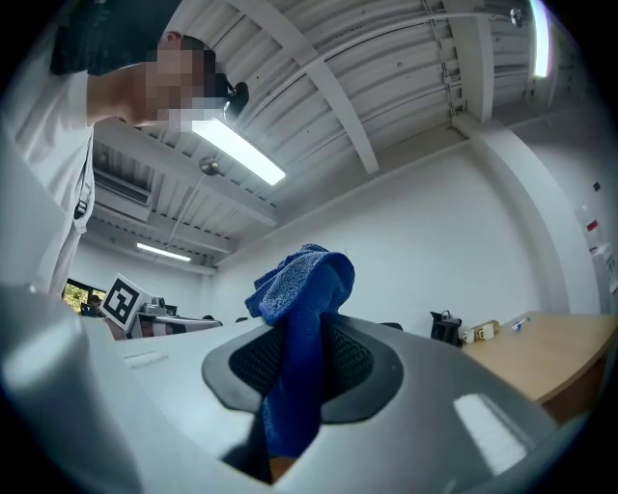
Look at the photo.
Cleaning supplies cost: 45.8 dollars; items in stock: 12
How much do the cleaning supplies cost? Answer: 45.8 dollars
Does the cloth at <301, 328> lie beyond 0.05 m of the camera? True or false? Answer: True
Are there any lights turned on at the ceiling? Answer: Yes, there are long lights glowing on the ceiling.
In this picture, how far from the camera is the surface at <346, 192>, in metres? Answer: 1.58 m
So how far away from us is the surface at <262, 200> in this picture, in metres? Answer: 1.97 m
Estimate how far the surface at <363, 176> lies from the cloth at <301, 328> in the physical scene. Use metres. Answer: 1.74 m
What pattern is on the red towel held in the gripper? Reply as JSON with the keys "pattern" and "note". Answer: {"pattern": "none, it looks plain", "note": "The towel in the gripper is blue, not red."}
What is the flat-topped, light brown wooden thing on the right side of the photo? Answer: It is a table or desk with a light wood top.
